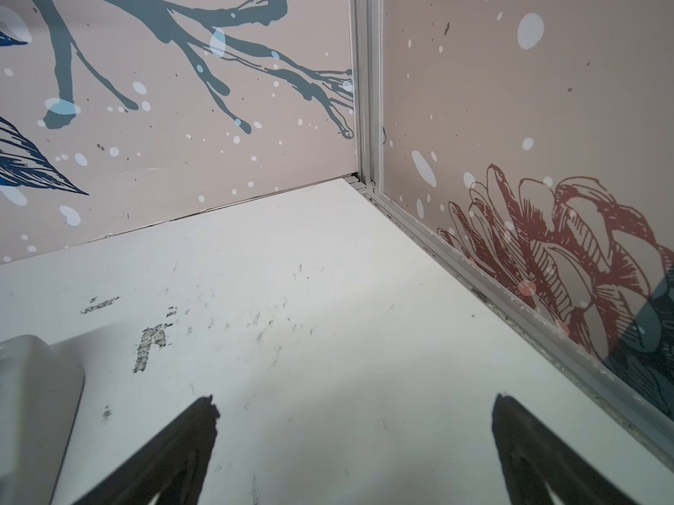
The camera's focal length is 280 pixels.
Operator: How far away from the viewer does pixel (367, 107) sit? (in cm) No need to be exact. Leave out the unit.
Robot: 48
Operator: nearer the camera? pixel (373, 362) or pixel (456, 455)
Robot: pixel (456, 455)
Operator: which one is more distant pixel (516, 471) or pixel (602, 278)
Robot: pixel (602, 278)
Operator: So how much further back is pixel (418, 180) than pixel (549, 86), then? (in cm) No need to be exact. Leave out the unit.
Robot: 21
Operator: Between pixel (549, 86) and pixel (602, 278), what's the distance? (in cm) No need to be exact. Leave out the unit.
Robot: 16
